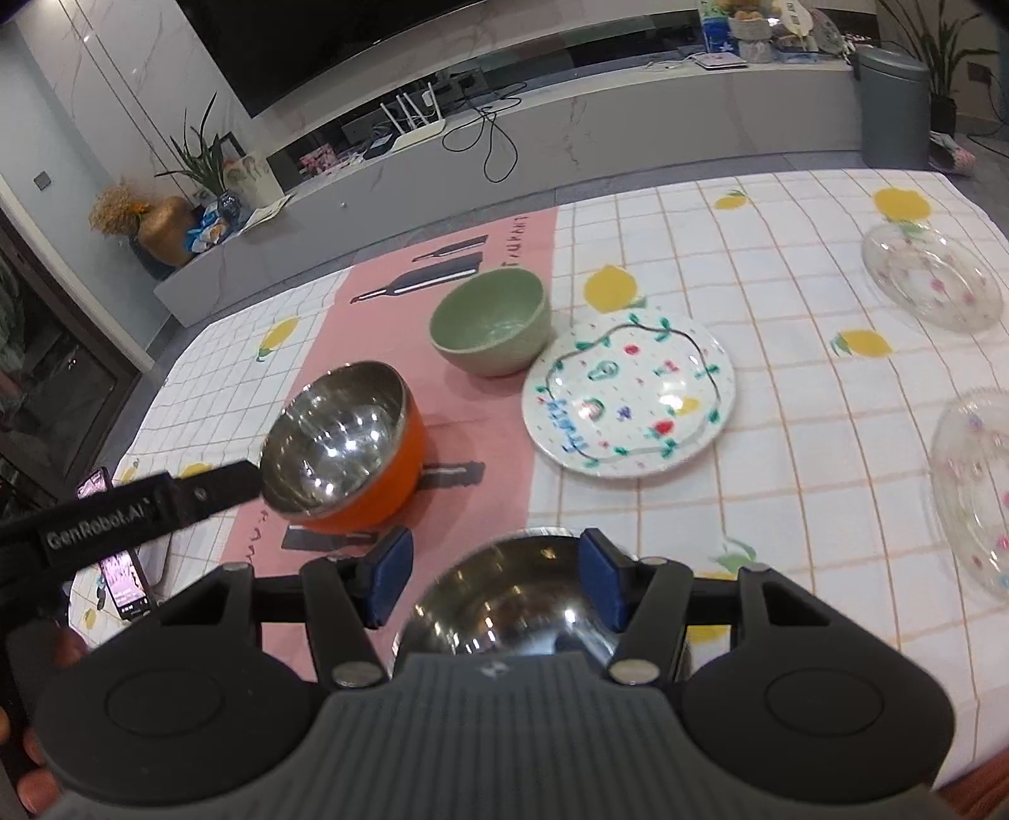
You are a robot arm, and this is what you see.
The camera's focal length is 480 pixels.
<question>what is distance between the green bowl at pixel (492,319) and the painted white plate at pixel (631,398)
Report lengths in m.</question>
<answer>approximately 0.143 m</answer>
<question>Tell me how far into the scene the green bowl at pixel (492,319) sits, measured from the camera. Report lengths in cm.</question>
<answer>approximately 39.4 cm</answer>
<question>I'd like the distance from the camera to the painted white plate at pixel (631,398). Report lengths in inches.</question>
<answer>approximately 12.4 in</answer>
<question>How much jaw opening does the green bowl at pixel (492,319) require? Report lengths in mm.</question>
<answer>approximately 96 mm</answer>
